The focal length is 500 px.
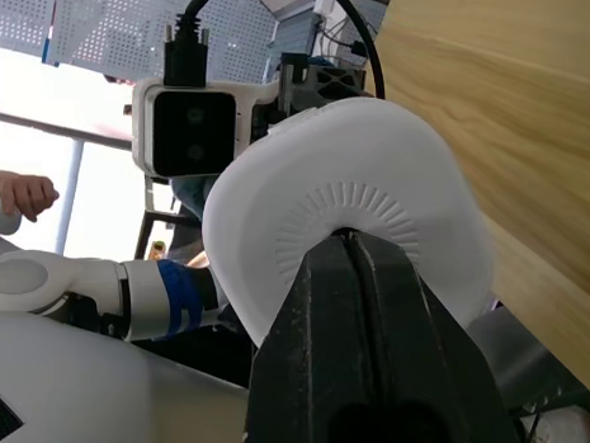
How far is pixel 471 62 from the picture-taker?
52.2 cm

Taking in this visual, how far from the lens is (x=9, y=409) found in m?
0.241

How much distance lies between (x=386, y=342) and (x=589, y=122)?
15.37 inches

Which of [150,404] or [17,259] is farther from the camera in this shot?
[17,259]

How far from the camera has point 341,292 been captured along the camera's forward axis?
0.240ft

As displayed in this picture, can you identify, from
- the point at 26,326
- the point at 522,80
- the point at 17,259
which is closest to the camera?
the point at 26,326

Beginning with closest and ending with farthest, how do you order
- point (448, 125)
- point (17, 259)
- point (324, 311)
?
point (324, 311)
point (17, 259)
point (448, 125)

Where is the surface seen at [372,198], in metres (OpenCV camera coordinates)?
(0.017, -0.005, 0.108)

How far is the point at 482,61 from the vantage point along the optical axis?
1.655ft

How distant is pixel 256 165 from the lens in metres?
0.106

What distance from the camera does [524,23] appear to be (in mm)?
458

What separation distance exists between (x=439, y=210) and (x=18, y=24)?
1.586m

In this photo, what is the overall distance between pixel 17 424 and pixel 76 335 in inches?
3.09

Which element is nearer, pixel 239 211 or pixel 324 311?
pixel 324 311

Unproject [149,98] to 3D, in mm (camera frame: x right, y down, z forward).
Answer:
(-69, -58, 234)

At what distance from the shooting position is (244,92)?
263 mm

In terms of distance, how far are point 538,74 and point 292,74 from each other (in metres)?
0.275

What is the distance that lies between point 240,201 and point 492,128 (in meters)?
0.430

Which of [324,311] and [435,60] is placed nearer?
[324,311]

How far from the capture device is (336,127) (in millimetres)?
104

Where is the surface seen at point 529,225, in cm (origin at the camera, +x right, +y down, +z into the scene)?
(19.9, 0.4, 41.2)

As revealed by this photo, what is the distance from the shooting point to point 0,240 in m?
0.877

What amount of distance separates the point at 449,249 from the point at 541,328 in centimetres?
32.5
